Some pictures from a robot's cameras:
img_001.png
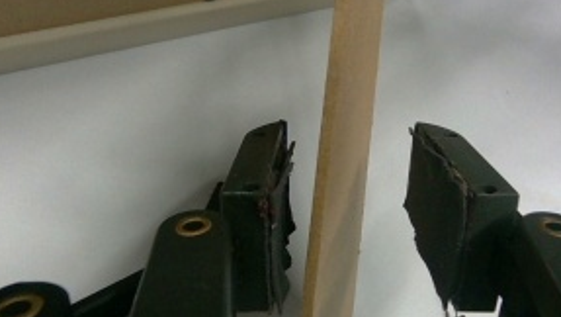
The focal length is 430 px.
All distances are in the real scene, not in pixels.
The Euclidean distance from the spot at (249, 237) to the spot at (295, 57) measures 146 mm.
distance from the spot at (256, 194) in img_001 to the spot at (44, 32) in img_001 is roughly 146 mm
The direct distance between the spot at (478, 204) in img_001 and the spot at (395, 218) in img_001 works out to 101 mm.
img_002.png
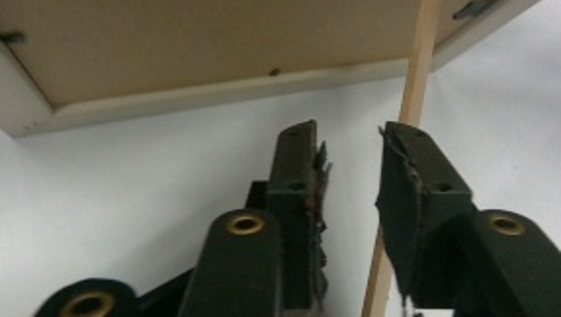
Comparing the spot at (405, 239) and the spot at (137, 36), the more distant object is the spot at (137, 36).
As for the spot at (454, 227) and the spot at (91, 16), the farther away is the spot at (91, 16).
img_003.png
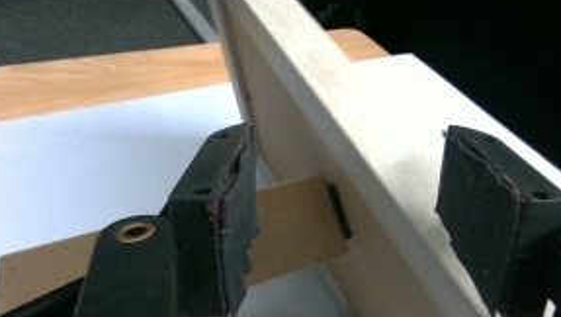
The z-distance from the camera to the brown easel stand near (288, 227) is 209 mm.
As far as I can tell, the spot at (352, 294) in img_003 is 260 mm from the camera.
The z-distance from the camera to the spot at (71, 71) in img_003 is 430 mm.
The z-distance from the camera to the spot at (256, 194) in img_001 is 75 mm.
